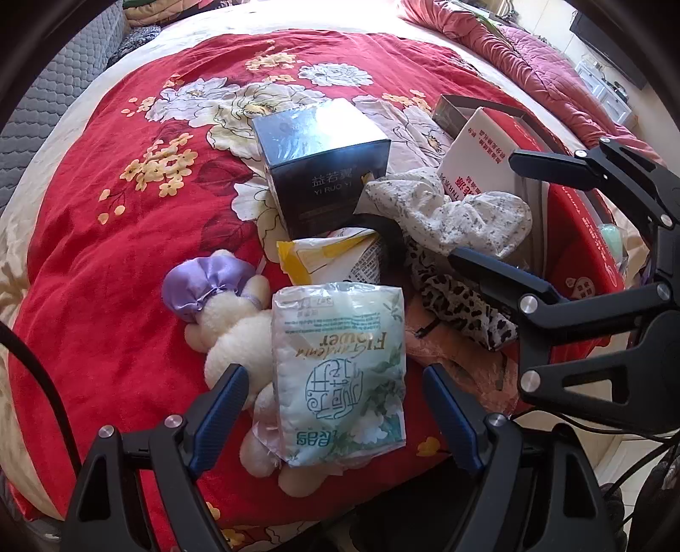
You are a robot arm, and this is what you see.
The camera sees pixel [290, 304] at a depth of 0.10 meters.
As for pixel [352, 419] and pixel [217, 188], the farther away is pixel [217, 188].
Relative to the camera, pixel [161, 372] sits at a depth of 0.14 meters.
Pixel [503, 327] appears at a camera distance of 0.11 meters.
From the viewpoint of this photo, pixel [212, 220] is 0.18 meters away.
Pixel [153, 266] has a depth from the camera of 0.15 meters.
